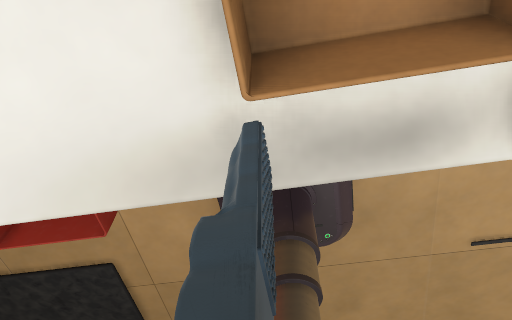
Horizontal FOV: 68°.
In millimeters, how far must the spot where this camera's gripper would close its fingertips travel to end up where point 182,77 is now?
67

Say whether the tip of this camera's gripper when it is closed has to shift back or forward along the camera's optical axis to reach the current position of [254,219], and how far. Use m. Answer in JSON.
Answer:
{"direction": "back", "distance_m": 0.076}

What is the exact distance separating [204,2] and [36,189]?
178 mm

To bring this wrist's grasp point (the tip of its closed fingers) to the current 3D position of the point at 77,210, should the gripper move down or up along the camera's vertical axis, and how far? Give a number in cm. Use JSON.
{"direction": "down", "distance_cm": 4.3}

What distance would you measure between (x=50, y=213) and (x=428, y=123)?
0.884ft

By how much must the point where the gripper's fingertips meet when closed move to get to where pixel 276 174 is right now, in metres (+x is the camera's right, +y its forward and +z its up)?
(0.008, 0.055, -0.016)

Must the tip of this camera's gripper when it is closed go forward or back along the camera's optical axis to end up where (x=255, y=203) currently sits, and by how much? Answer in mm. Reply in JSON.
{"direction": "back", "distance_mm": 67}

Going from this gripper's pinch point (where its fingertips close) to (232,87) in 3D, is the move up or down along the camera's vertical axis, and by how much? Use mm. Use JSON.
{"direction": "up", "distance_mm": 37}

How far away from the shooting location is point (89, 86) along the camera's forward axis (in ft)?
0.738

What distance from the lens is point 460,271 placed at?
163.6cm

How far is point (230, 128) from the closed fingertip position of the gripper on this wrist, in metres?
0.045

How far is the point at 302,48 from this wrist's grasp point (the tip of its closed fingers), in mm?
56

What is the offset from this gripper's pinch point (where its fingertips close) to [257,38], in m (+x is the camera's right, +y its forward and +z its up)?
(-0.006, 0.002, 0.060)

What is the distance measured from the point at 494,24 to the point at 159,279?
1.709 m

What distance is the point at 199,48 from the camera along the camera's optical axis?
212 millimetres

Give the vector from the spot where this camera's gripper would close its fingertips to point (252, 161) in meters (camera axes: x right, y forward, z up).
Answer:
(-0.008, -0.042, -0.007)

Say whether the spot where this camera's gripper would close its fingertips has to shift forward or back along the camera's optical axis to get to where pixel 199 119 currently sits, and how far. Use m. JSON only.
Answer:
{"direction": "forward", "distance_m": 0.033}

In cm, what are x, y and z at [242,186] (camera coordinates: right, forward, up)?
(-0.5, 14.7, -1.0)

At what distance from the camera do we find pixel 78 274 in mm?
1640

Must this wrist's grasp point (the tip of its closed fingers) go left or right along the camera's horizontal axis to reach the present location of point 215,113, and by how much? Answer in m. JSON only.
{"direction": "left", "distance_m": 0.031}
